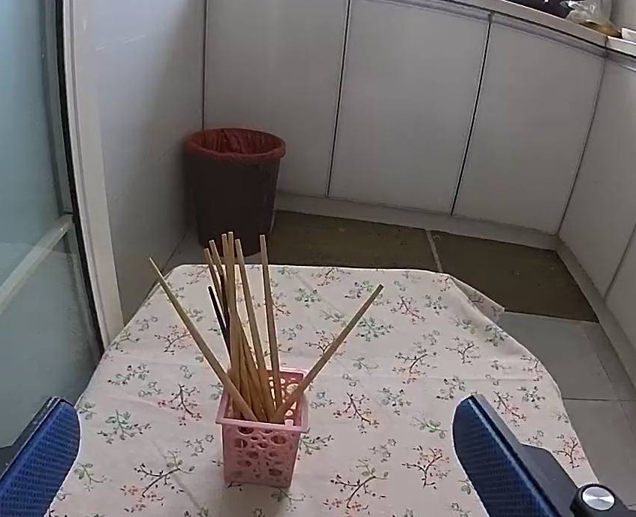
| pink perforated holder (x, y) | (263, 439) |
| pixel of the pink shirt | No pink shirt in this image. |
